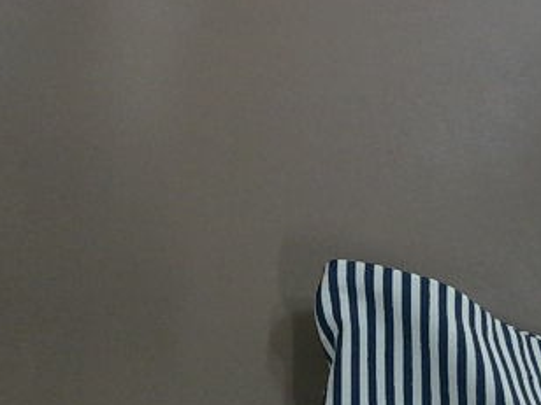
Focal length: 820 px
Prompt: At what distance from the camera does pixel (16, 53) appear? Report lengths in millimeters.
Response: roughly 330 mm

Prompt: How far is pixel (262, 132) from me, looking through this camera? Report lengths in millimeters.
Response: roughly 334 mm

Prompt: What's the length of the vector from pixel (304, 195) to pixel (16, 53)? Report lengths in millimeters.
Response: roughly 127 mm

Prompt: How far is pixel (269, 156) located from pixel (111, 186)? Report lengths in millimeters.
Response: roughly 63 mm

